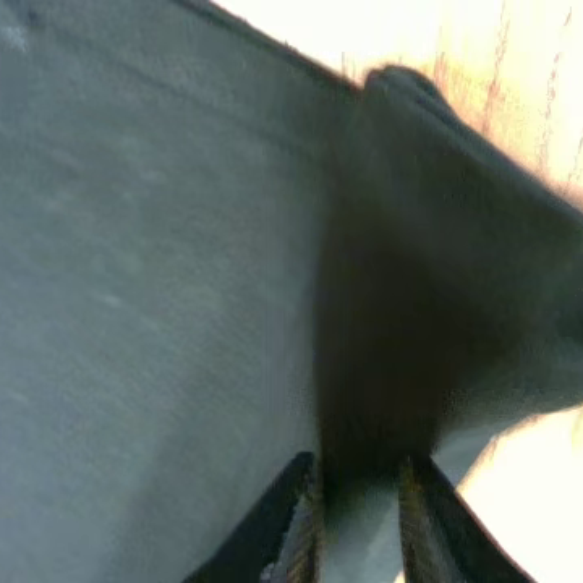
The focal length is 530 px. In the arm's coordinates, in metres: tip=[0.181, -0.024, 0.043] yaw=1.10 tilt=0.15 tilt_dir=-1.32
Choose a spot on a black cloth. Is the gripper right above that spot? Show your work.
Black cloth: at (200, 250)
Spot straight below the gripper: (380, 335)
Gap right in the picture ≈ -0.048 m
Gap up in the picture ≈ 0.018 m
Picture right, in the arm's axes = (cos(yaw), sin(yaw)) = (cos(1.10), sin(1.10)) = (0.454, 0.891)
Picture up, in the arm's axes = (-sin(yaw), cos(yaw)) = (-0.891, 0.454)
Move = gap right × picture right + gap up × picture up = -0.048 × (0.454, 0.891) + 0.018 × (-0.891, 0.454) = (-0.038, -0.035) m
New position = tip + move = (0.181, -0.024) + (-0.038, -0.035) = (0.143, -0.059) m
Distance to move = √((-0.038)² + (-0.035)²) = 0.052 m
Lined up (within 0.02 m)? 0.052 ≥ 0.02, so no
